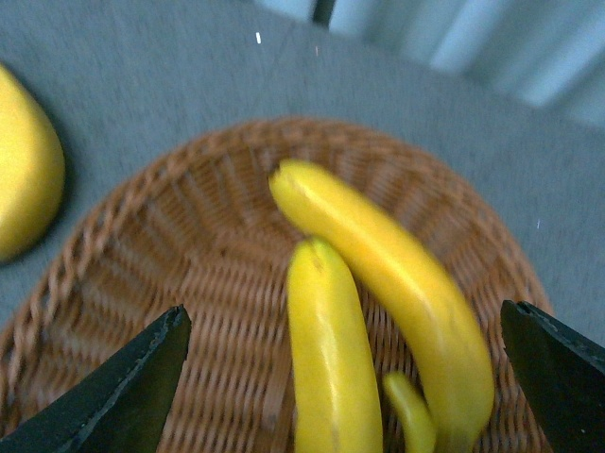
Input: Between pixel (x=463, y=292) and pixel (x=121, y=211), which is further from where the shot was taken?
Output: Pixel (x=463, y=292) is further.
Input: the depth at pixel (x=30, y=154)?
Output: Depth: 216 mm.
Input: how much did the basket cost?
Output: i can't tell its price from a photo.
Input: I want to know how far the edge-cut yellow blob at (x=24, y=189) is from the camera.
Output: It's roughly 209 mm from the lens.
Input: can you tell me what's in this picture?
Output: a blurry view of a round brown basket with yellow banana-like things in it, with dark gripper fingers at the sides and another yellow object off to the left.
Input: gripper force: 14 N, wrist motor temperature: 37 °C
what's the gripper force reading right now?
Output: the gripper force reads 14 N.
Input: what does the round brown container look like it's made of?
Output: something woven, like wicker
